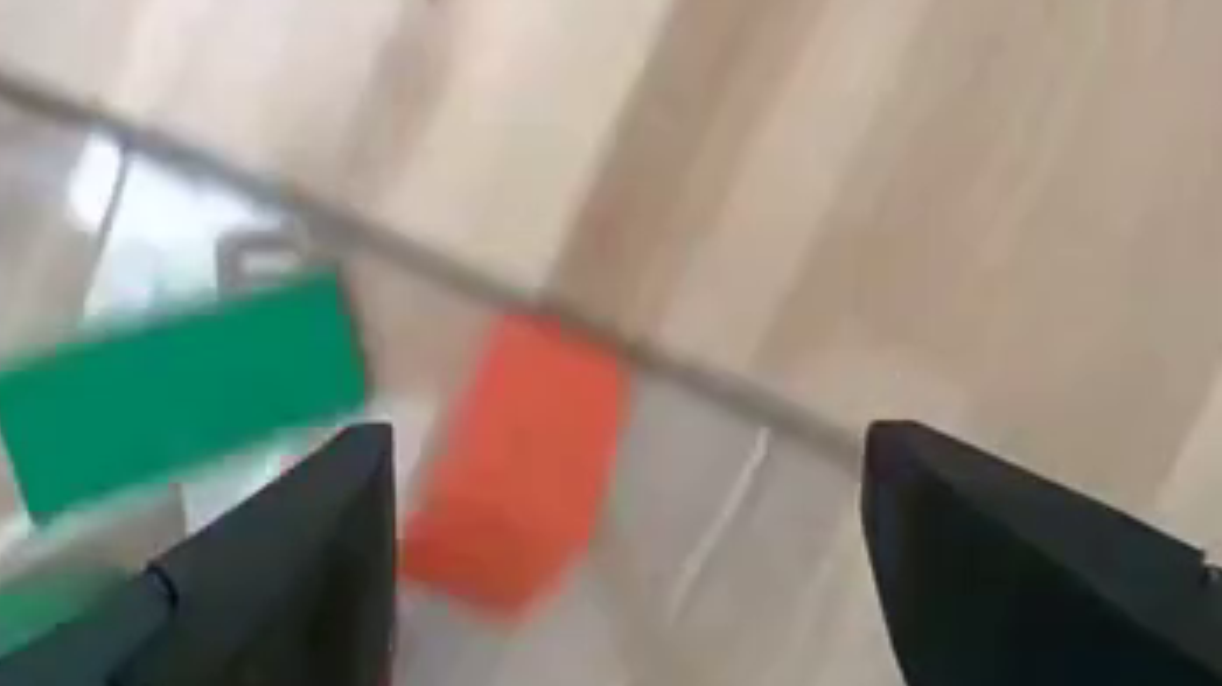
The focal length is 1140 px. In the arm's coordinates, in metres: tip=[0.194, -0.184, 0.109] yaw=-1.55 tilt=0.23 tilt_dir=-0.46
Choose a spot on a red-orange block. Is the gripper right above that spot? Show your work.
Red-orange block: at (523, 456)
Spot straight below the gripper: (499, 288)
Offset right in the picture ≈ 0.001 m
Offset up in the picture ≈ -0.026 m
Picture right, in the arm's axes = (cos(yaw), sin(yaw)) = (cos(-1.55), sin(-1.55)) = (0.021, -1.000)
Picture up, in the arm's axes = (-sin(yaw), cos(yaw)) = (1.000, 0.021)
Move = offset right * picture right + offset up * picture up = 0.001 * (0.021, -1.000) + (-0.026) * (1.000, 0.021) = (-0.026, -0.002) m
Target = tip + move = (0.194, -0.184) + (-0.026, -0.002) = (0.168, -0.186) m
Distance to move = sqrt((-0.026)^2 + (-0.002)^2) = 0.026 m
Lined up (within 0.02 m)? 0.026 >= 0.02, so no
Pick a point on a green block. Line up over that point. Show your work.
Green block: at (180, 386)
Spot straight below the gripper: (499, 288)
Offset right in the picture ≈ -0.061 m
Offset up in the picture ≈ -0.015 m
Picture right, in the arm's axes = (cos(yaw), sin(yaw)) = (cos(-1.55), sin(-1.55)) = (0.021, -1.000)
Picture up, in the arm's axes = (-sin(yaw), cos(yaw)) = (1.000, 0.021)
Move = offset right * picture right + offset up * picture up = -0.061 * (0.021, -1.000) + (-0.015) * (1.000, 0.021) = (-0.016, 0.061) m
Target = tip + move = (0.194, -0.184) + (-0.016, 0.061) = (0.178, -0.123) m
Distance to move = sqrt((-0.016)^2 + 0.061^2) = 0.063 m
Lined up before moving (within 0.02 m)? 0.063 >= 0.02, so no
